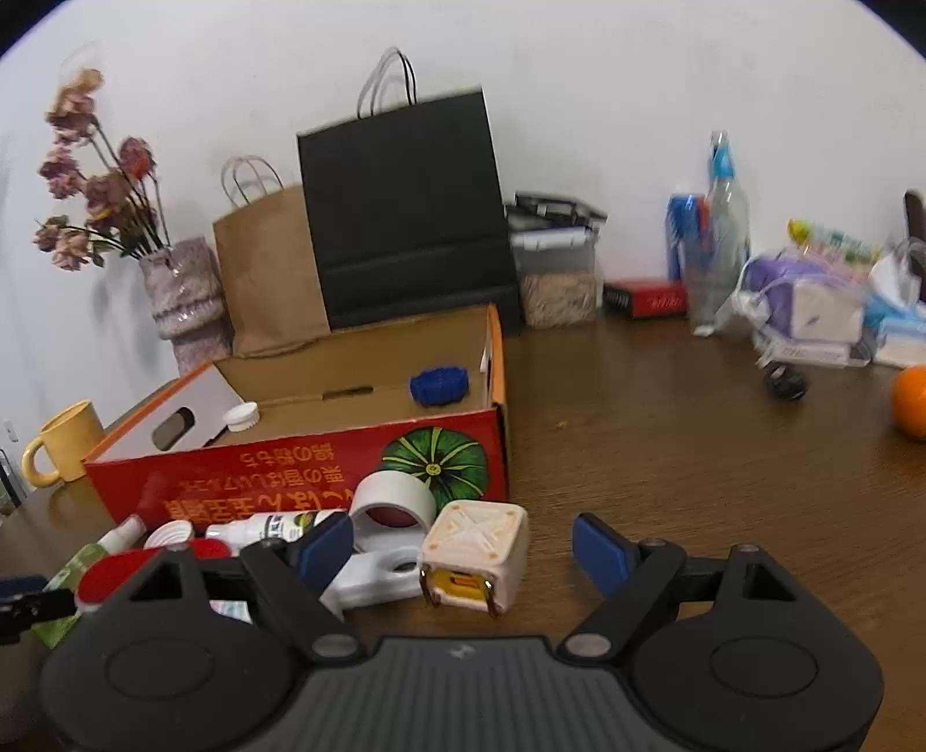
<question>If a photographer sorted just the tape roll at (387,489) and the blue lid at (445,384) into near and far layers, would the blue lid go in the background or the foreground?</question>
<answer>The background.</answer>
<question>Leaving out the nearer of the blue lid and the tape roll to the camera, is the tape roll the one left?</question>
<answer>No.</answer>
